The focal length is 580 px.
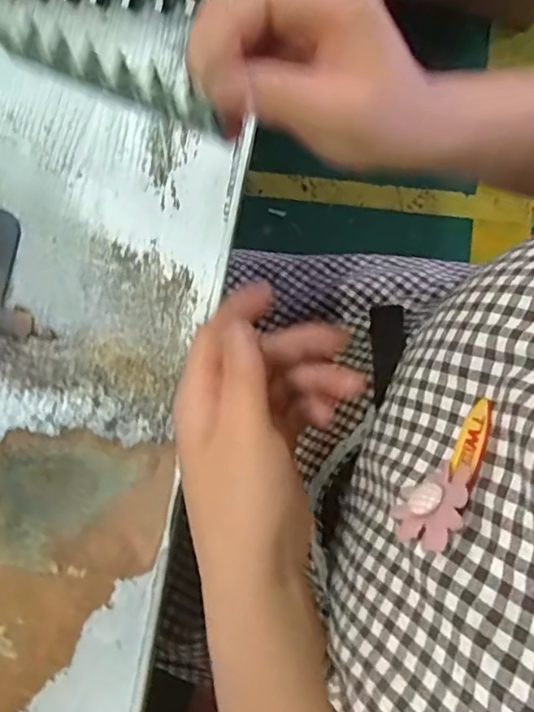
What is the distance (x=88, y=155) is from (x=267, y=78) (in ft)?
0.463

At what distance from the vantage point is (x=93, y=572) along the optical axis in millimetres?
296

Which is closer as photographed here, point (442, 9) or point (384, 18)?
point (384, 18)

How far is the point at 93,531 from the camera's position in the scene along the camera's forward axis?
29.9 centimetres

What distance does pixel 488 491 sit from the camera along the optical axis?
225 mm

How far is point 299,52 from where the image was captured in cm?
23.3

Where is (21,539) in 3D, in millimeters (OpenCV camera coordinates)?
(-128, 95, 298)

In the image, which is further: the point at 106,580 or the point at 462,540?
the point at 106,580

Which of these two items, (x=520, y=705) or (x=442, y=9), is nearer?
(x=520, y=705)

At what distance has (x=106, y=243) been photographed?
1.049 feet

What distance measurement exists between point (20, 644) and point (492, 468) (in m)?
0.241

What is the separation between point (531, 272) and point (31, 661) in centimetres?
29.9

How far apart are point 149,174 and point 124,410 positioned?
13.7cm

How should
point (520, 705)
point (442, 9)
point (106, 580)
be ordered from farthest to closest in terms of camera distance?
point (442, 9), point (106, 580), point (520, 705)

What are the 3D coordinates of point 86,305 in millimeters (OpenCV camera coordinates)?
(-101, -29, 314)

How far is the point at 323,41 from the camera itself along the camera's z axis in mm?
233

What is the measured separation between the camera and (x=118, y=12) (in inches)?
13.34

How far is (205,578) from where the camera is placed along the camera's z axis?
250mm

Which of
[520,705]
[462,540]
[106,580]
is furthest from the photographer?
[106,580]

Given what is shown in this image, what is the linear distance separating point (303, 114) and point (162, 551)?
22.3 cm

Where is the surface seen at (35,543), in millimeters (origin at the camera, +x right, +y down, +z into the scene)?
(-121, 97, 298)

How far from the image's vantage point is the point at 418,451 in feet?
0.866

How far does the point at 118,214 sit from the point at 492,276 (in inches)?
7.89
